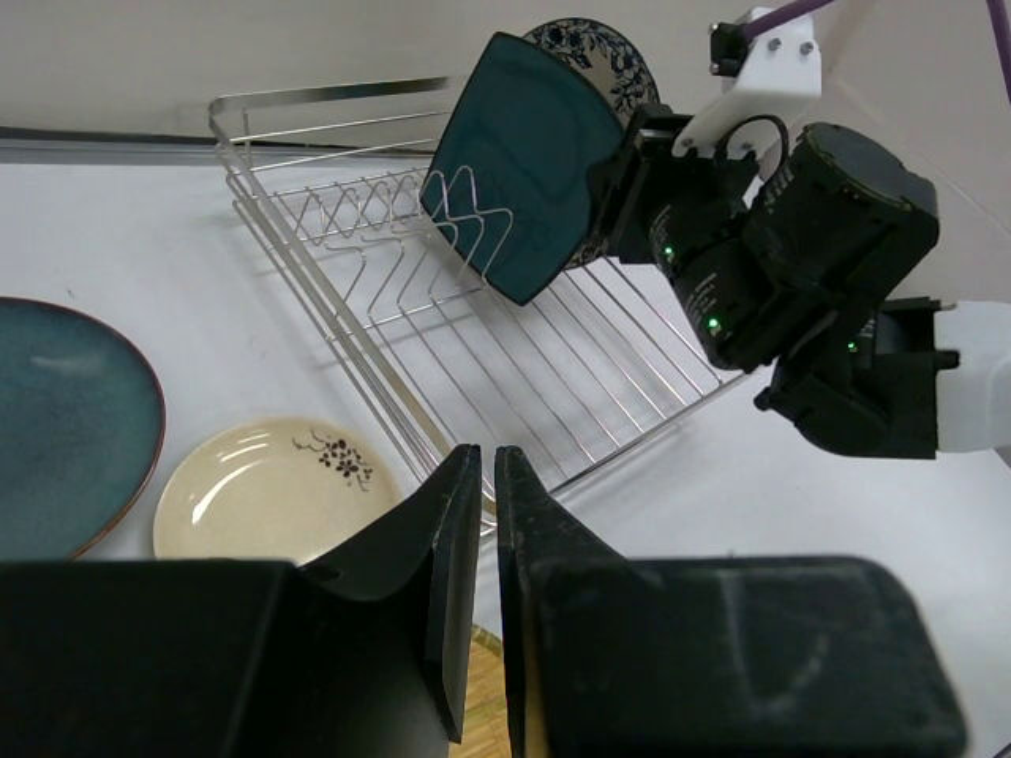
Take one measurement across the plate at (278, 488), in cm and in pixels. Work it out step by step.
Real size ≈ 14.5 cm
Edges: (168, 486), (398, 494)
Size in the image = √((398 - 168)² + (494 - 486)²) = 230 px
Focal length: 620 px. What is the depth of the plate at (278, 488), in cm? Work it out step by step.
Distance from the camera = focal length × real size / size in the image = 620 × 14.5 / 230 = 39.1 cm
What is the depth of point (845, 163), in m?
0.25
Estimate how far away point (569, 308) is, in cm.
61.9
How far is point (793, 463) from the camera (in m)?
0.59
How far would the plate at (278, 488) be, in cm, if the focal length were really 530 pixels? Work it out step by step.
Distance from the camera = focal length × real size / size in the image = 530 × 14.5 / 230 = 33.4 cm
